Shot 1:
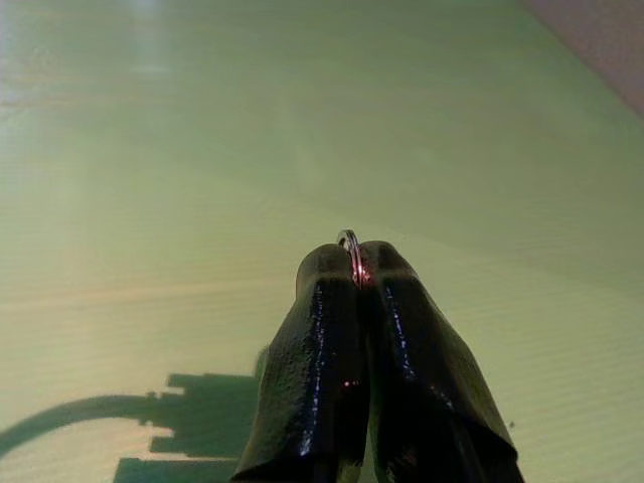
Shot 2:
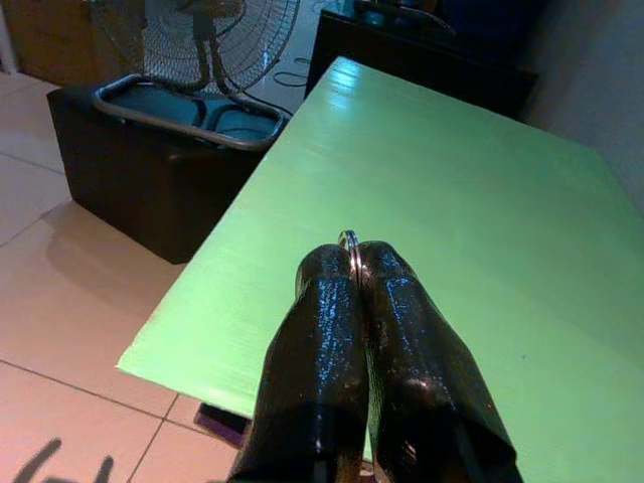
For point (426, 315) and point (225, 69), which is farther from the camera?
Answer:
point (225, 69)
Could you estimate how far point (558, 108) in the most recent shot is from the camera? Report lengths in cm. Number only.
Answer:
82.7
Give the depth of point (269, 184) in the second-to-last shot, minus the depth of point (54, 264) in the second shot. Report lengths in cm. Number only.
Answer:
-74.7
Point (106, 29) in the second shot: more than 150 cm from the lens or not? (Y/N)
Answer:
N.
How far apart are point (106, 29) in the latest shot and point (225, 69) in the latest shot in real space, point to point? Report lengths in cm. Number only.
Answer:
25.5
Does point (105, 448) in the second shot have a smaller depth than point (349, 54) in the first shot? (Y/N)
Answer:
N.
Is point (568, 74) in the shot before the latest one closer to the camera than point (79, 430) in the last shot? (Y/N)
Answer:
Y.
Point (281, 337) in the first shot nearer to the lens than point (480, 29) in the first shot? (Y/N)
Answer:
Y.
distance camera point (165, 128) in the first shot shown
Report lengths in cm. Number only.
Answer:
18.9
